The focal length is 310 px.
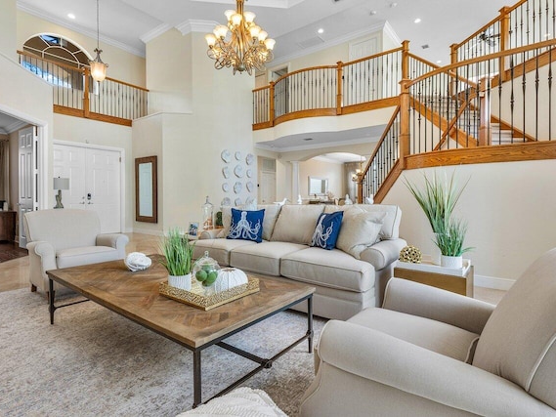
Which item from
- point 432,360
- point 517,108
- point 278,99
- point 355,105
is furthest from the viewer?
point 278,99

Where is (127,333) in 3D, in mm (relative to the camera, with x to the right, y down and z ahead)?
(-1139, 946, 2306)

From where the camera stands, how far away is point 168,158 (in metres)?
7.04

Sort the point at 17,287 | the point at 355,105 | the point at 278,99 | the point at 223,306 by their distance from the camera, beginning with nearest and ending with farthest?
1. the point at 223,306
2. the point at 17,287
3. the point at 355,105
4. the point at 278,99

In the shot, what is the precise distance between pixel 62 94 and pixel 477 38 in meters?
9.45

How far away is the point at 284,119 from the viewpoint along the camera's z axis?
7.45m

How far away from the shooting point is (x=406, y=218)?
13.8ft

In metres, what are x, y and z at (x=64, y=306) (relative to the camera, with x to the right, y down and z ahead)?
(-1.79, 0.82, 2.54)

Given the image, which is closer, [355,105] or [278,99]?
[355,105]

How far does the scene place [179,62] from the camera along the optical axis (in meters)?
7.39

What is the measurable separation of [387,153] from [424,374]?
16.2 ft

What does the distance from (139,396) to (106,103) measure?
7727 millimetres

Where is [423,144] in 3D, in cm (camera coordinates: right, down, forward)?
(250, -111, 529)

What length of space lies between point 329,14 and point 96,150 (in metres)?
6.36

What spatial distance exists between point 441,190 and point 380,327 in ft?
5.40

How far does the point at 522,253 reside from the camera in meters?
3.34

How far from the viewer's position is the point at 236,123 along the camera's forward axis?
7855mm

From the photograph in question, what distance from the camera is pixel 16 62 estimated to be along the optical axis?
4.86 meters

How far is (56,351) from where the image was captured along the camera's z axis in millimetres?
2047

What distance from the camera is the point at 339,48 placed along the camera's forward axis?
844cm

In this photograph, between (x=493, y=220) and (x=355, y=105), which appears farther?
(x=355, y=105)

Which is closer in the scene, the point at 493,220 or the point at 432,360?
the point at 432,360

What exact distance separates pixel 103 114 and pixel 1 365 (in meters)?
6.80
